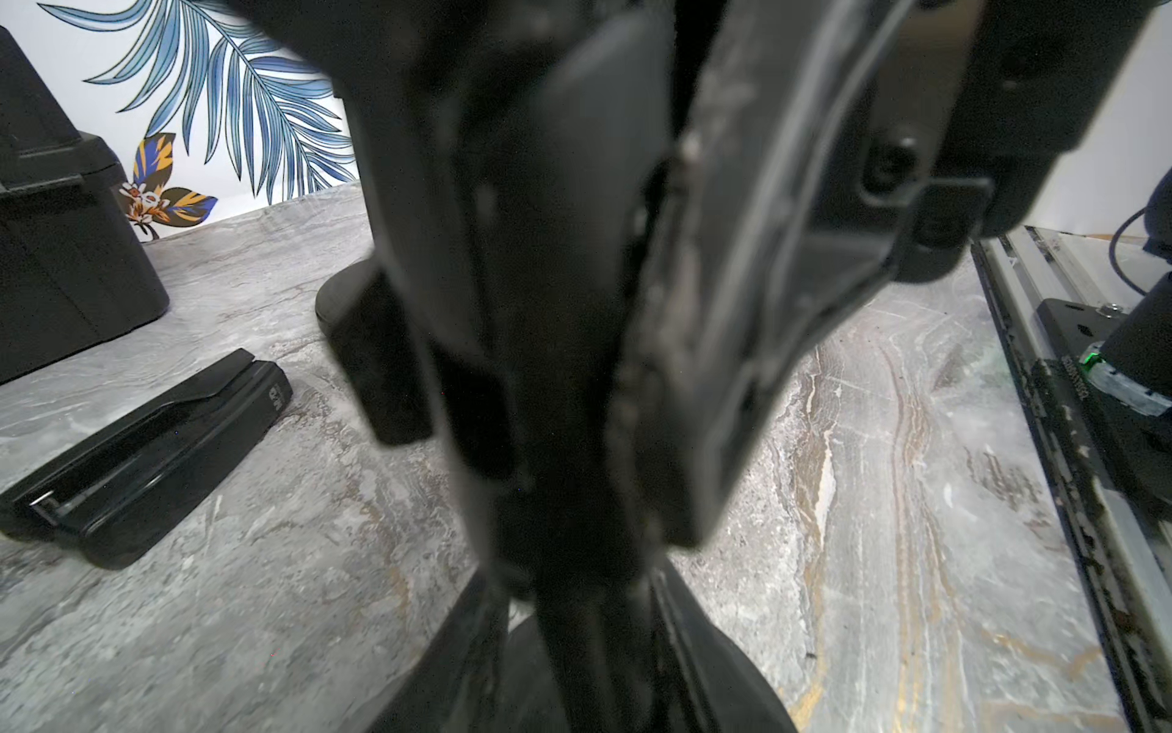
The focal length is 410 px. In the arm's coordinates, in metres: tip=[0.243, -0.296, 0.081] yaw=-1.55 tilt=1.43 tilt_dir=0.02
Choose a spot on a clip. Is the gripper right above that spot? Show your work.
Clip: at (147, 456)
Going straight down, the gripper lands at: (575, 699)
Error right in the image ≈ -0.186 m
Error up in the image ≈ 0.071 m
Image right, in the arm's axes = (cos(yaw), sin(yaw)) = (cos(-1.55), sin(-1.55)) = (0.021, -1.000)
Image up, in the arm's axes = (-sin(yaw), cos(yaw)) = (1.000, 0.021)
Move = error right · image right + error up · image up = -0.186 · (0.021, -1.000) + 0.071 · (1.000, 0.021) = (0.067, 0.187) m
Goal = tip + move = (0.243, -0.296) + (0.067, 0.187) = (0.310, -0.109) m
Distance to move = √(0.067² + 0.187²) = 0.199 m
Lined up (within 0.02 m)? 0.199 ≥ 0.02, so no
